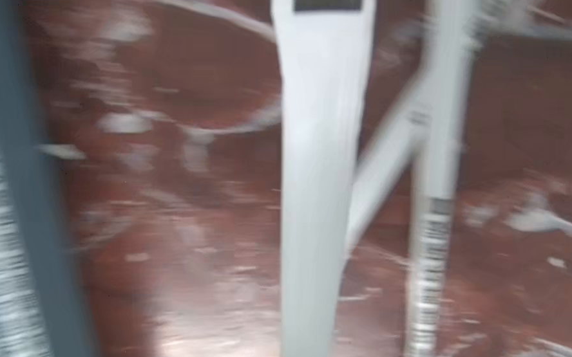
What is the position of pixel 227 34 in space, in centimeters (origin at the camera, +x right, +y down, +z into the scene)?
(-2.1, -4.6, 16.0)

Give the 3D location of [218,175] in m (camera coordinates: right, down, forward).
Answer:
(-0.025, 0.000, 0.163)

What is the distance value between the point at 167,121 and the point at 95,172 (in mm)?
33

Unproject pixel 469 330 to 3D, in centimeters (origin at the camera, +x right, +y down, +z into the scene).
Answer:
(7.1, 5.6, 16.3)

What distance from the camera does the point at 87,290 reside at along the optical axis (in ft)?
0.551

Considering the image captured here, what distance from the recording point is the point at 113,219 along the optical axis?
0.166 metres

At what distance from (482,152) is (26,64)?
168mm

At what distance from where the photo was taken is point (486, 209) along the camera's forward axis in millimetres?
160

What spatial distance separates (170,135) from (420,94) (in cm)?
9.2

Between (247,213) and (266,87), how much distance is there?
0.141 feet

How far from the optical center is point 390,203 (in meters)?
0.161

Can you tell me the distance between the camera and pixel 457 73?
0.157 m

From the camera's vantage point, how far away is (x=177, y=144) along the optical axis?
16.3 cm

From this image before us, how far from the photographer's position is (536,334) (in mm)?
162

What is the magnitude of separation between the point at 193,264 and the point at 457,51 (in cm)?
12.0

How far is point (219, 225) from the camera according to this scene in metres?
0.164

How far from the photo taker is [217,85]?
161mm

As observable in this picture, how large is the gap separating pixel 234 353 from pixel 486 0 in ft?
0.496
